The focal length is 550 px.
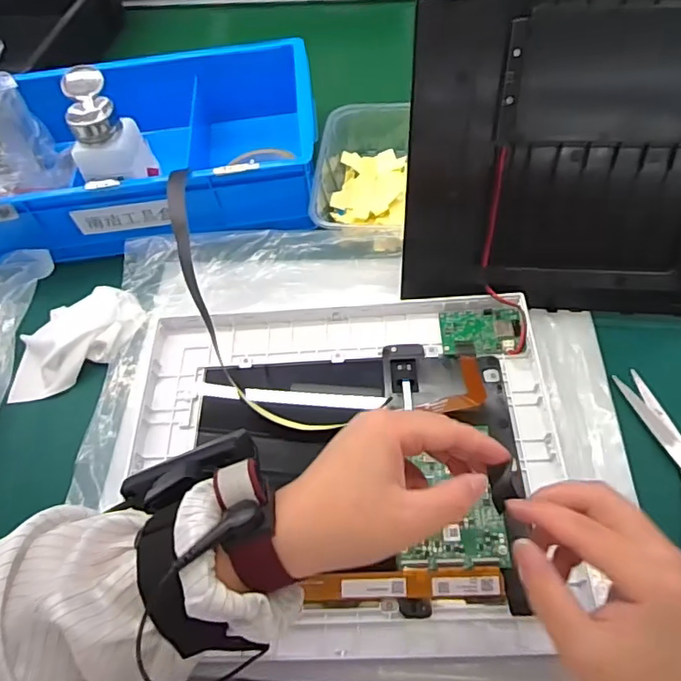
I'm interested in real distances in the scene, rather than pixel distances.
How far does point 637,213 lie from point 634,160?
42 millimetres

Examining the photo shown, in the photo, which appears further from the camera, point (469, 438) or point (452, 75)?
point (452, 75)

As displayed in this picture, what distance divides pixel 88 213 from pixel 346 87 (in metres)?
0.761

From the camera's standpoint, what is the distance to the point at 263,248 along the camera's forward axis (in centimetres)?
48.3

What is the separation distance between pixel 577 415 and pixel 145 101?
0.502 metres

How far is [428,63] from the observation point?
1.147ft

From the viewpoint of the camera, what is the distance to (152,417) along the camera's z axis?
1.402ft

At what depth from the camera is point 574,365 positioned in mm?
423

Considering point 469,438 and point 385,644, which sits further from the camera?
point 385,644

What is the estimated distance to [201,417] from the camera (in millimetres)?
425

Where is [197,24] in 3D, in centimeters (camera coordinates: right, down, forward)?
(-23.1, -50.9, 88.0)

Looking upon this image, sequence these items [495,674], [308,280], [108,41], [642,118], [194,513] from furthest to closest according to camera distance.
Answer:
1. [108,41]
2. [308,280]
3. [642,118]
4. [495,674]
5. [194,513]

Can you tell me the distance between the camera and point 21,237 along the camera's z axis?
20.45 inches

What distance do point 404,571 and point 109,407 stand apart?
0.859 feet

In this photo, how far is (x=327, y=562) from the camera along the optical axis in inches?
9.20

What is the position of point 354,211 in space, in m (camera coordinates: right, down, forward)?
(0.013, -0.125, 0.530)

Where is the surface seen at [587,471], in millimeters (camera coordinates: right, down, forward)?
(171, 90, 378)

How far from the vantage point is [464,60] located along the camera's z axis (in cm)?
34.4

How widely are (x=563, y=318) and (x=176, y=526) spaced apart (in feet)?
1.125

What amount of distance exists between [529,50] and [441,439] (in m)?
0.250

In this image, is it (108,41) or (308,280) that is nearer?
(308,280)

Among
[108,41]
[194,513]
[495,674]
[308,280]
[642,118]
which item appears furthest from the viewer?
[108,41]

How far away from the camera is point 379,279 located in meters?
0.481
